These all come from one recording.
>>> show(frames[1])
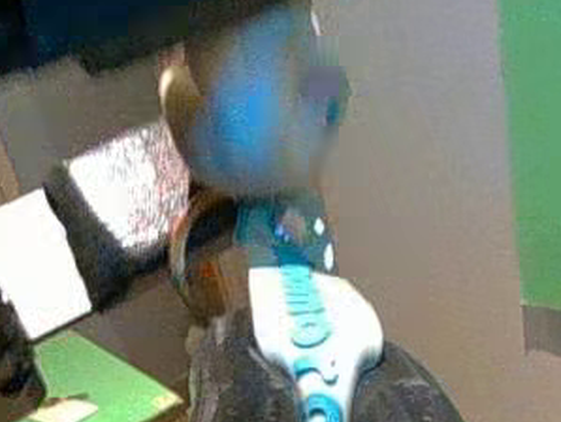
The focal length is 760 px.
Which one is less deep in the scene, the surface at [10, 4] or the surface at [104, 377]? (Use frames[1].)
surface at [10, 4]

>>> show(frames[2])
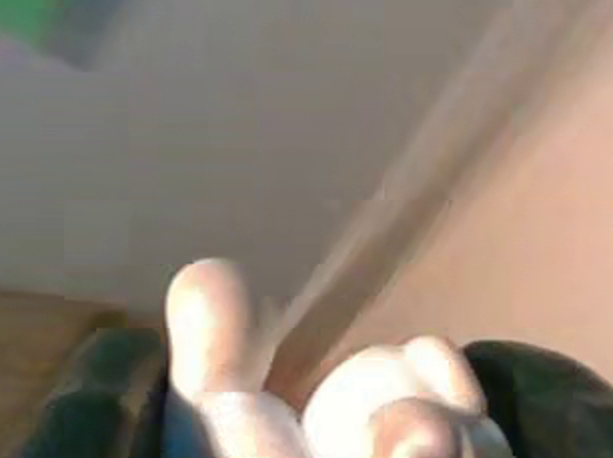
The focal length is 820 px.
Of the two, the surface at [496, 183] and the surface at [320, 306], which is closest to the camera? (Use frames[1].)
surface at [320, 306]

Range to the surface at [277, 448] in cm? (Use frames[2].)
7.3

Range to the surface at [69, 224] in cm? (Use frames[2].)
81.7

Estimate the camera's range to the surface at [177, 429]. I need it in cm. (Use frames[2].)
7.5

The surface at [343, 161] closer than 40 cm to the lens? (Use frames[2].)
nope

